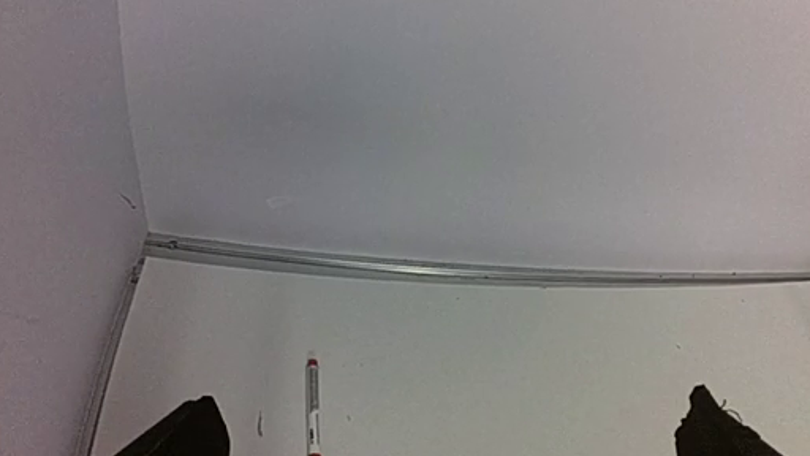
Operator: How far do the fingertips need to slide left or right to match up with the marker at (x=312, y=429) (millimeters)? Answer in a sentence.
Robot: To line the gripper up with the marker at (x=312, y=429), it needs to move 128 mm to the left.
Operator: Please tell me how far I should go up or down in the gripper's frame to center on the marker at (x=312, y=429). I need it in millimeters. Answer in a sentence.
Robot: On the wrist cam picture, the marker at (x=312, y=429) is away from where the fingers aim, vertically, by 317 mm down.
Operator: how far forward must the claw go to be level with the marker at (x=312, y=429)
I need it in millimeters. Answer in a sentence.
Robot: Counting only the direction the gripper points, the marker at (x=312, y=429) is ahead of the jaw tips by 225 mm.
